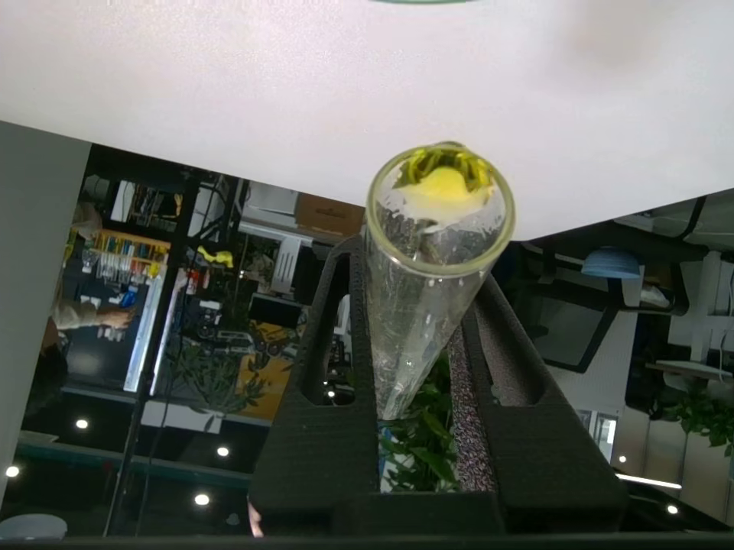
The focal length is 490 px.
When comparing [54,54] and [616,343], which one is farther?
[616,343]

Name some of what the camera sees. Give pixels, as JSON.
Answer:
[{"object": "yellow tube", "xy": [440, 252]}]

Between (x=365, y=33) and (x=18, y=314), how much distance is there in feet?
2.574

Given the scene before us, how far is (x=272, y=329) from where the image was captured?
9.351 ft

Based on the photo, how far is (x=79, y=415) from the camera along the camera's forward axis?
182.47 inches

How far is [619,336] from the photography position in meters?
3.096

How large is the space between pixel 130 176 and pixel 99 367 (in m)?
3.091

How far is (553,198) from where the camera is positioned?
0.342m

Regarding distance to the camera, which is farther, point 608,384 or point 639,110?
point 608,384

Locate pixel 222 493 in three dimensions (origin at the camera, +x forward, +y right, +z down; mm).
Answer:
(3931, -1153, 1754)

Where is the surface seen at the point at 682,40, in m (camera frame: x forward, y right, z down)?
(0.154, 0.100, -0.074)

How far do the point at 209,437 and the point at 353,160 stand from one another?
4.066 m

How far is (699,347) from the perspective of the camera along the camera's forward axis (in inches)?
120.20

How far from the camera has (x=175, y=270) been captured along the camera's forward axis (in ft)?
4.683

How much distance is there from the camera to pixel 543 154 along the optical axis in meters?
0.269

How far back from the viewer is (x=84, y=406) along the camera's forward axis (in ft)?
15.177

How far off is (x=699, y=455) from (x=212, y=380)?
3.315m

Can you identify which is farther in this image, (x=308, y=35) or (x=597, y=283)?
(x=597, y=283)
